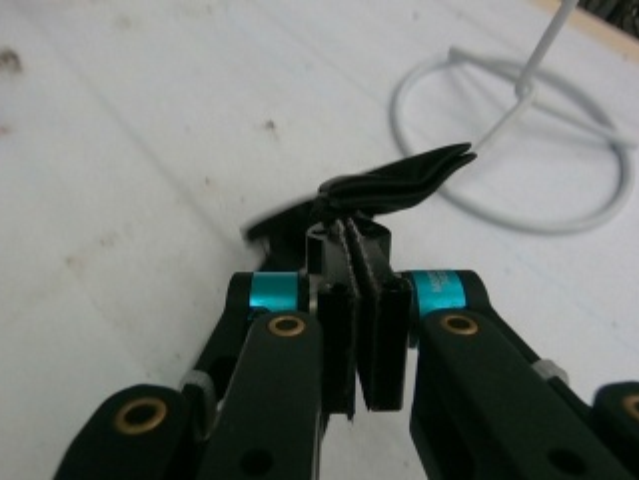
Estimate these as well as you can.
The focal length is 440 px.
- camera proximity pixel (288,247) vs pixel (398,83): Pixel (288,247)
- sensor-to-pixel (380,365) distance: 0.082 m
- camera-to-strap at (394,181) distance: 0.147 m
- farther of pixel (52,211) and pixel (186,87): Pixel (186,87)
- pixel (358,291) camera depth: 0.085 m
